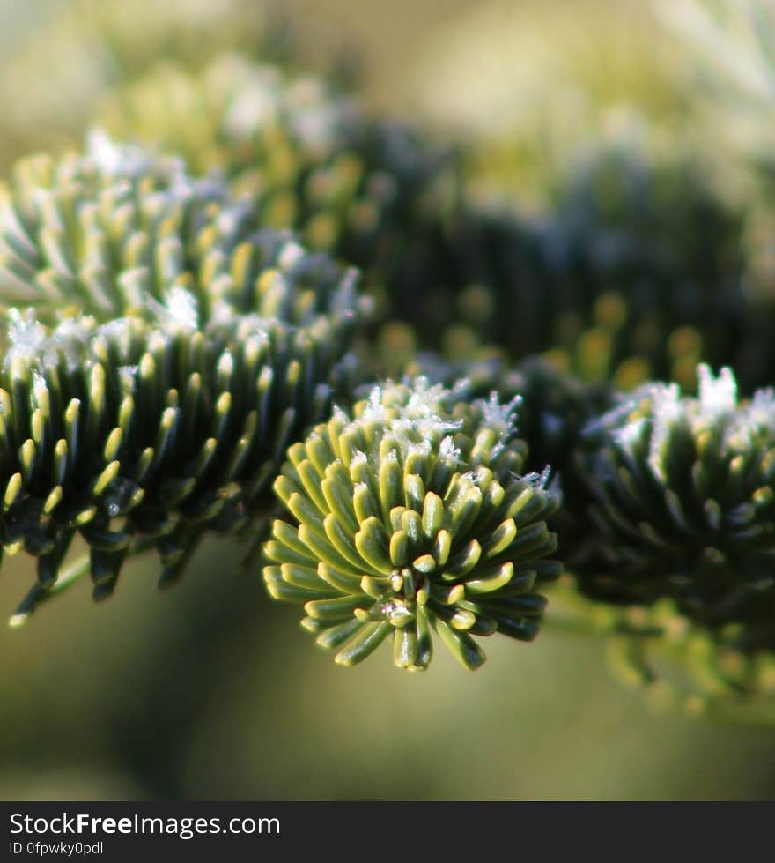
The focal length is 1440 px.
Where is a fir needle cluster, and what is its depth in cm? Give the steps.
Pixel: (412, 529)
Opposite edges: (264, 547), (555, 508)
Apparent size = sqrt((555 - 264)^2 + (547 - 508)^2) = 294 px
Real size: about 3.0 cm
Distance = focal length * real size / apparent size = 1440 * 3.0 / 294 = 14.7 cm
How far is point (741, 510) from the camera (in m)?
0.163
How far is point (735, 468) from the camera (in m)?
0.163
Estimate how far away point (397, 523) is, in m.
0.145
